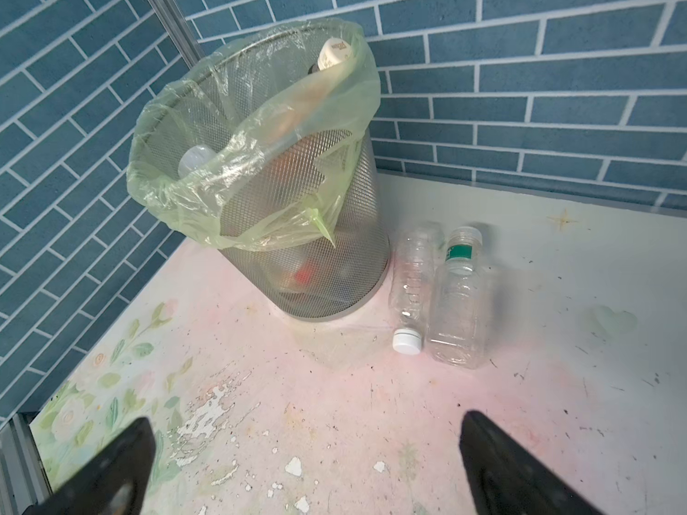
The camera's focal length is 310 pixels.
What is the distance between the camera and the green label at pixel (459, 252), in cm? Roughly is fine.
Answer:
Around 39 centimetres.
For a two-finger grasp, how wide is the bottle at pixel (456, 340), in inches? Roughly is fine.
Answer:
The bottle at pixel (456, 340): about 2 inches.
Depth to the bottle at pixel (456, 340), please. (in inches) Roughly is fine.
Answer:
I'd say 15 inches.
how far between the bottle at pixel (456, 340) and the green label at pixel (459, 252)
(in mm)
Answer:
About 101 millimetres, straight-line.
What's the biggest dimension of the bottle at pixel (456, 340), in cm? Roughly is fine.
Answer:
Maybe 16 centimetres.
